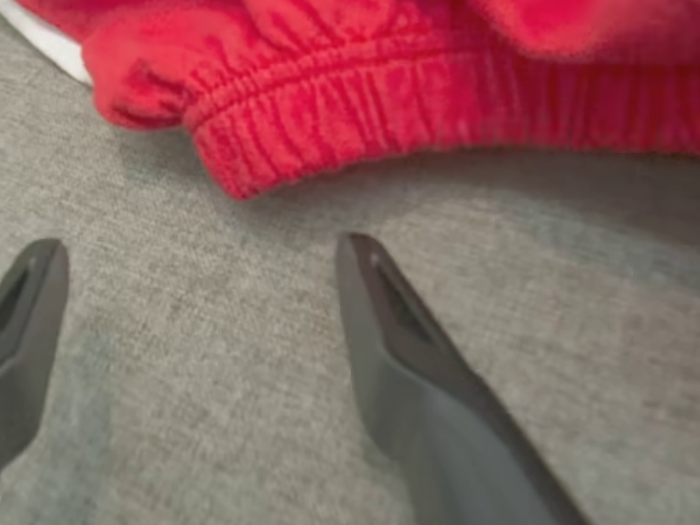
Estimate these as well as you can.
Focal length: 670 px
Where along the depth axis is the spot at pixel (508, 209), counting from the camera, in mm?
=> about 119 mm
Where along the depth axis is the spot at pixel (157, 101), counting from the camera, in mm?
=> about 109 mm
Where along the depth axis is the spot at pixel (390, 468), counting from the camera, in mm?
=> about 99 mm
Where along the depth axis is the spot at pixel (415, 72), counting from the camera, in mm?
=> about 106 mm
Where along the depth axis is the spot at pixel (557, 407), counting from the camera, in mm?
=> about 103 mm
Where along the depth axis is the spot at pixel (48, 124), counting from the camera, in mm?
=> about 136 mm
